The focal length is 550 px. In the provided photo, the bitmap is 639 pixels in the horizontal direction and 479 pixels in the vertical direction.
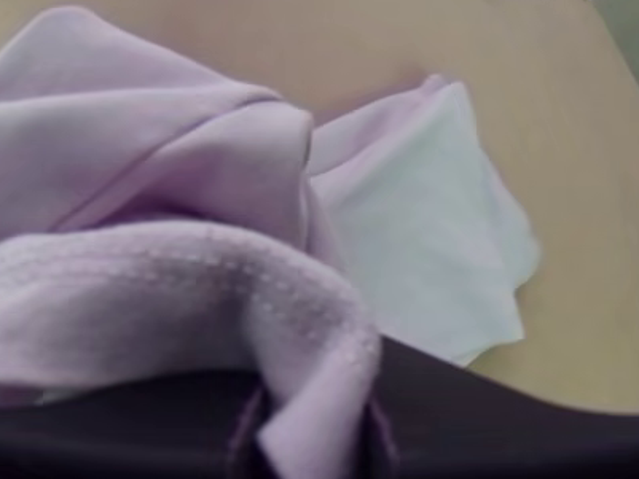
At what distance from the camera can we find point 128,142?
0.10 metres

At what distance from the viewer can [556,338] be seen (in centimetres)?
42.4

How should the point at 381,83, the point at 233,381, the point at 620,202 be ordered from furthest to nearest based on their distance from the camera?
the point at 620,202, the point at 381,83, the point at 233,381

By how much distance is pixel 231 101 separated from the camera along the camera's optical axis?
11.3 cm

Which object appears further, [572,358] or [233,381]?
[572,358]

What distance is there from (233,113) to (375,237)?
236 millimetres

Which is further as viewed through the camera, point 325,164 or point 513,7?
point 513,7

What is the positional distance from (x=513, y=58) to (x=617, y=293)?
0.873 ft

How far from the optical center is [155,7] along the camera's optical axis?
319mm

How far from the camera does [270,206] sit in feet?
0.38

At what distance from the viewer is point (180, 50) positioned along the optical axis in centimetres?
32.0

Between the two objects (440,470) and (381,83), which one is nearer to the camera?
(440,470)

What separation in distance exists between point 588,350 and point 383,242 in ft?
0.80

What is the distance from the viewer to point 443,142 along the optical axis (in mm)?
386

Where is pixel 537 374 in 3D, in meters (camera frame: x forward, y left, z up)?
(0.399, -0.169, -0.108)

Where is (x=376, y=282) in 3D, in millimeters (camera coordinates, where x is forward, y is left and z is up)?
(334, -35, -26)

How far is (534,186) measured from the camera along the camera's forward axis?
1.536 ft

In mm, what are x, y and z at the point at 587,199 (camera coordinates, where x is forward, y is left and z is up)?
(516, -273, 36)

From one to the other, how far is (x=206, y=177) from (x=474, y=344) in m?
0.30

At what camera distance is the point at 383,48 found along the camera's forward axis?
0.42 meters

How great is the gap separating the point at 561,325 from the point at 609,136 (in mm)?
294

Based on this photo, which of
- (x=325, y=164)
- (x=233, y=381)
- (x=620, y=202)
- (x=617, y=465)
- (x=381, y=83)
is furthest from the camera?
(x=620, y=202)

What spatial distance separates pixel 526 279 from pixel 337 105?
0.668 feet
